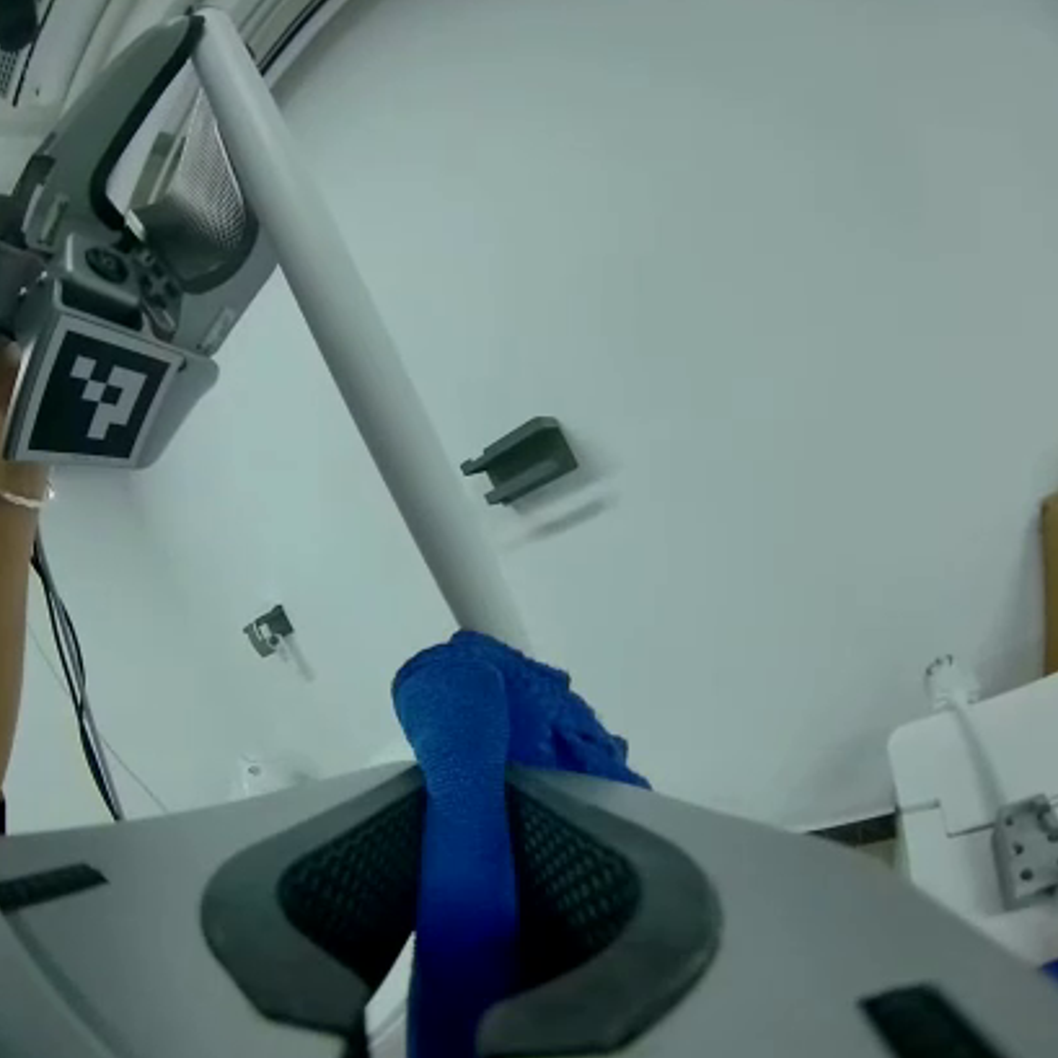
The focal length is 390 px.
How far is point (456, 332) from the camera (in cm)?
70.3
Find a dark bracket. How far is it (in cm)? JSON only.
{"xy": [529, 464], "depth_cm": 66.2}
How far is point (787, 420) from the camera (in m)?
0.48
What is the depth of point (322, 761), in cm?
158.9
